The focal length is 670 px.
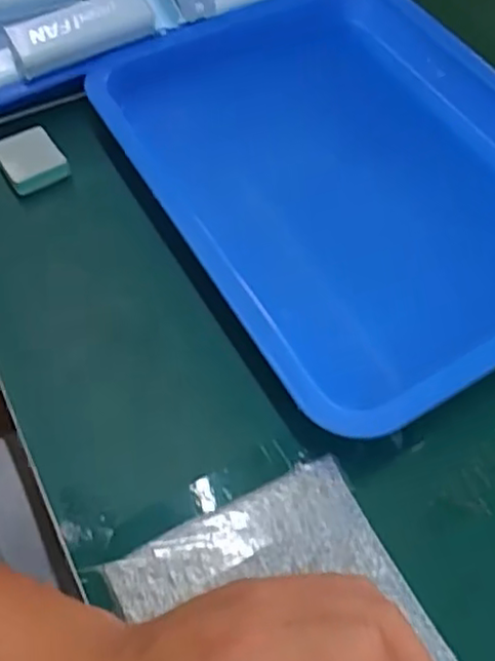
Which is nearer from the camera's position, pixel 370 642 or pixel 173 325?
pixel 370 642

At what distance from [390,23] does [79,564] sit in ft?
1.371

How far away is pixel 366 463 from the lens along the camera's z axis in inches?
14.32

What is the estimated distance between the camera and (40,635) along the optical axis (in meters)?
0.284

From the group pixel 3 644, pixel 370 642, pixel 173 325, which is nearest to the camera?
pixel 370 642

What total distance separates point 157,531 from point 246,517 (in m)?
0.045

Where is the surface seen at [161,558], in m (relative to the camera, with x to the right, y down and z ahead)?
(-0.041, 0.109, 0.335)

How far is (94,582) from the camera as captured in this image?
333 millimetres

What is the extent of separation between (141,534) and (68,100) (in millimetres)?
331

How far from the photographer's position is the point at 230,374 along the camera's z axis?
1.297ft

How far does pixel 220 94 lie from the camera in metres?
0.519

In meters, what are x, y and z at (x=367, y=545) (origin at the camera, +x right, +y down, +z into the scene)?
(0.058, 0.104, 0.334)

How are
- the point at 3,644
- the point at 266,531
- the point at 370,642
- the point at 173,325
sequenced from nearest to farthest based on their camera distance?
the point at 370,642
the point at 3,644
the point at 266,531
the point at 173,325

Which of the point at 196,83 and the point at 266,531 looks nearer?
the point at 266,531

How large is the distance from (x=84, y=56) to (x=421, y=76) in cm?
25.4

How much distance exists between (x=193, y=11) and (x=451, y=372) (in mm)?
343

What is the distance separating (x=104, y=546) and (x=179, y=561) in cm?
3.9

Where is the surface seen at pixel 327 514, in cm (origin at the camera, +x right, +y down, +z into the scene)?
(4.1, 9.2, 34.6)

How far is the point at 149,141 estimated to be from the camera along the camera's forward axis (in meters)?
0.516

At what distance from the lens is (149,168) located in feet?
1.721

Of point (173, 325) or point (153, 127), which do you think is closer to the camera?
point (173, 325)

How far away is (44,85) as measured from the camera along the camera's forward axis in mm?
488

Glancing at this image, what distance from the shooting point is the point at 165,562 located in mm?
334
